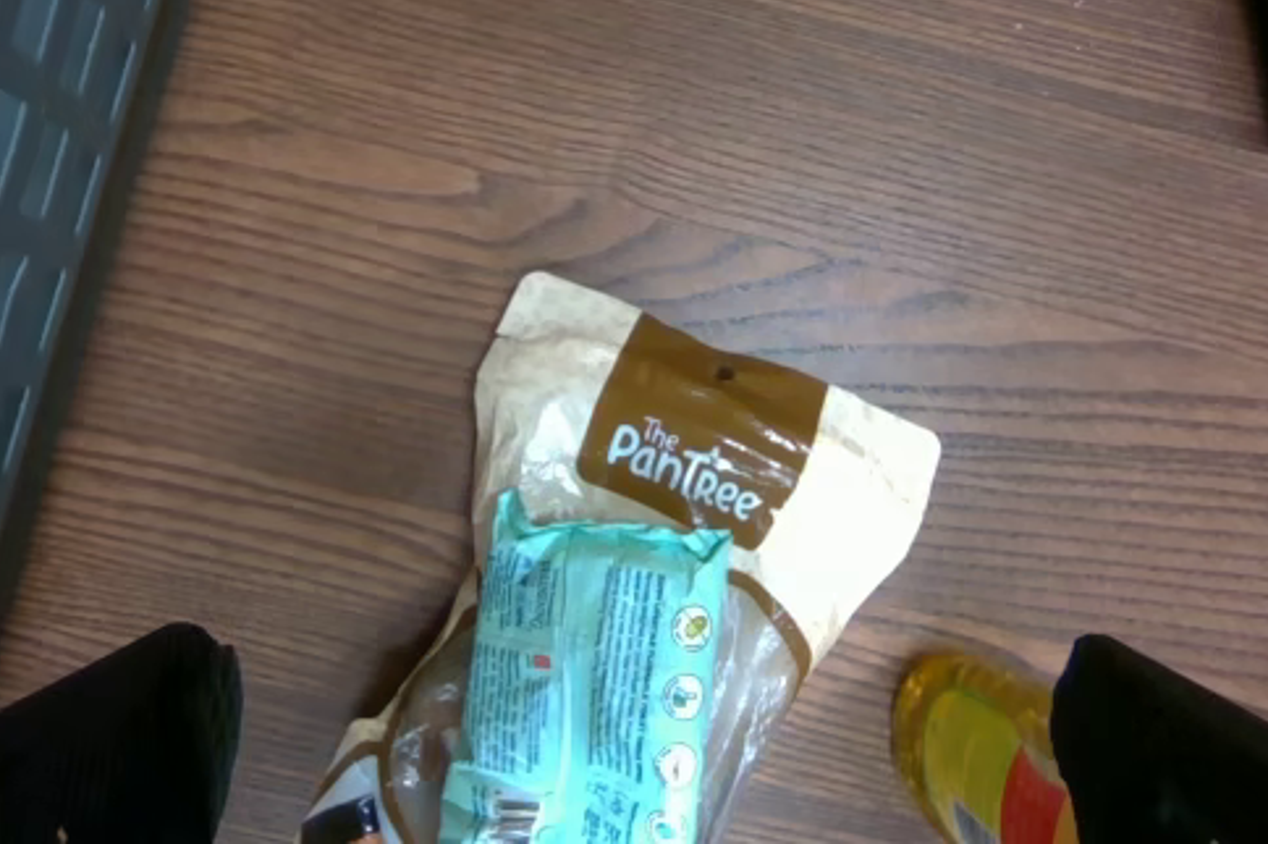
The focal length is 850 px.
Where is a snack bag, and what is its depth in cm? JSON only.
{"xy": [648, 428], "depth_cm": 27.1}
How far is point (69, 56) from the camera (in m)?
0.226
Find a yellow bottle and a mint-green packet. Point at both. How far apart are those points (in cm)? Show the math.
Yellow bottle: pixel (970, 716), depth ~ 26.3 cm
Mint-green packet: pixel (580, 756), depth ~ 24.5 cm
Offset in the image plane ~ 12.0 cm
Depth offset = 26.3 - 24.5 = 1.8 cm
Total distance = sqrt(offset in the image plane**2 + depth offset**2) = sqrt(12.0**2 + 1.8**2) = 12.1 cm
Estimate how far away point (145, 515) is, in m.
0.293
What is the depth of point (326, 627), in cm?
29.5
